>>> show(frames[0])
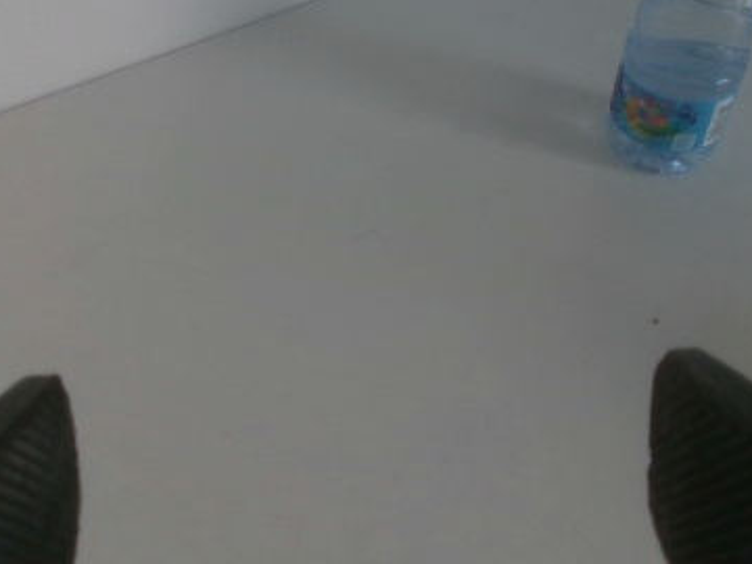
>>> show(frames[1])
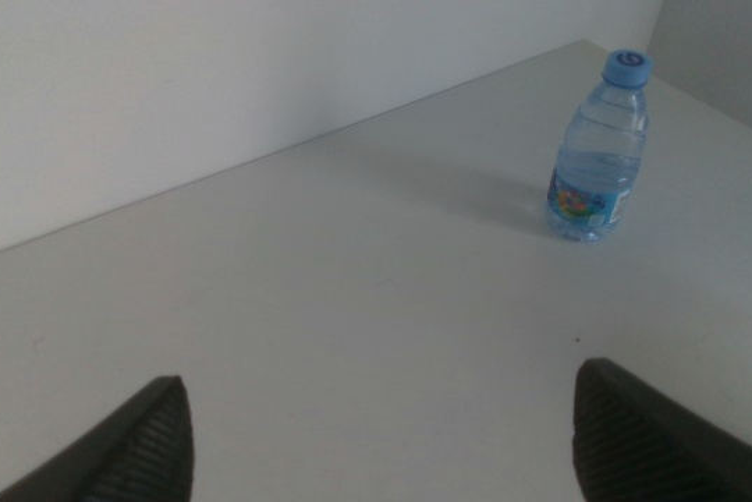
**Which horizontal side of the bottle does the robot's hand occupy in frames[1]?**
Left

